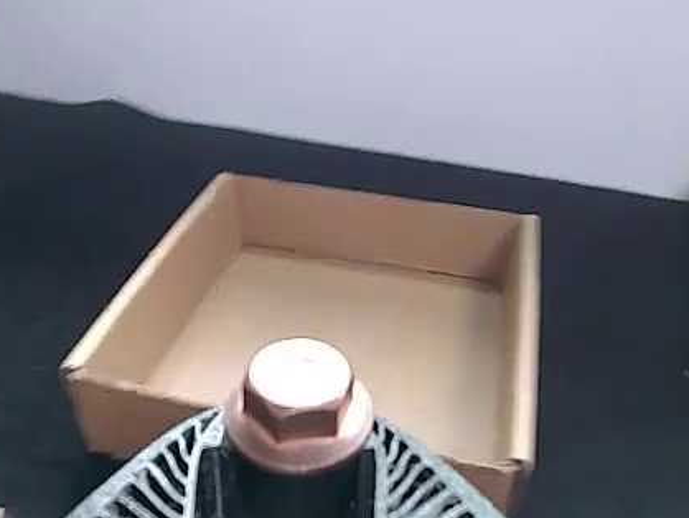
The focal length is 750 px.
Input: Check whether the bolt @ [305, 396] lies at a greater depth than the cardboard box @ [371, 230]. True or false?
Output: False
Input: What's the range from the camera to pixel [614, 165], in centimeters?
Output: 45.9
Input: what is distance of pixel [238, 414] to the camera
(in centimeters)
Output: 11.4
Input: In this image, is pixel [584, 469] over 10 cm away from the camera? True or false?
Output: True
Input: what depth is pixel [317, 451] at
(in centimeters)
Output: 11.0
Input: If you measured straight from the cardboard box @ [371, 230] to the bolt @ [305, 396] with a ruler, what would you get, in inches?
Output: 10.5
